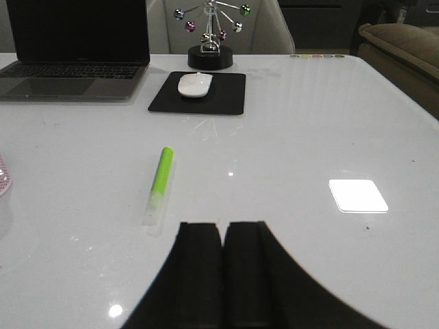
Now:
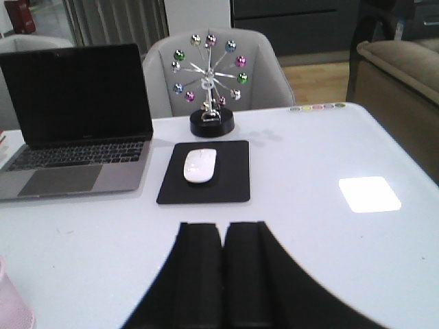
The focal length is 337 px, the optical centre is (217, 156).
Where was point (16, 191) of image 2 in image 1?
[5, 91]
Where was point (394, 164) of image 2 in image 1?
[389, 98]
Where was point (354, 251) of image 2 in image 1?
[344, 154]
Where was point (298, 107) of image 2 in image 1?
[298, 55]
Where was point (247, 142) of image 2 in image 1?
[244, 75]
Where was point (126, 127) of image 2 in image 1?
[123, 53]
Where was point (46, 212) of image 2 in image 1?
[34, 109]
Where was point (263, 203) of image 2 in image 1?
[256, 117]
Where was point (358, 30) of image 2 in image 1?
[361, 19]
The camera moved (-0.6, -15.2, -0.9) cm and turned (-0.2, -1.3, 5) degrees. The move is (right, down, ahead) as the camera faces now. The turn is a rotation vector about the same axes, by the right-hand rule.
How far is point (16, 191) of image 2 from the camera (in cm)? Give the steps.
In image 1: (5, 91)
Lens distortion: small
Corrected for the turn = (5, 91) rotated by (0.2, 1.3, -5) degrees = (11, 109)
Shift in y = 109 - 191 = -82 px
Pixels from centre = 109 - 156 = -47 px
Depth = (focal length * move down - pixels from centre * move ahead) / shift = (337 * (-15.2) - (-47) * (-0.9)) / (-82) = (-5122.4 - 42.3) / (-82) = -5164.7 / (-82) = 63.0 cm
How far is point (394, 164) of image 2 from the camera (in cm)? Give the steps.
In image 1: (389, 98)
Lens distortion: small
Corrected for the turn = (389, 98) rotated by (0.2, 1.3, -5) degrees = (393, 81)
Shift in y = 81 - 164 = -83 px
Pixels from centre = 81 - 156 = -75 px
Depth = (focal length * move down - pixels from centre * move ahead) / shift = (337 * (-15.2) - (-75) * (-0.9)) / (-83) = (-5122.4 - 67.5) / (-83) = -5189.9 / (-83) = 62.5 cm
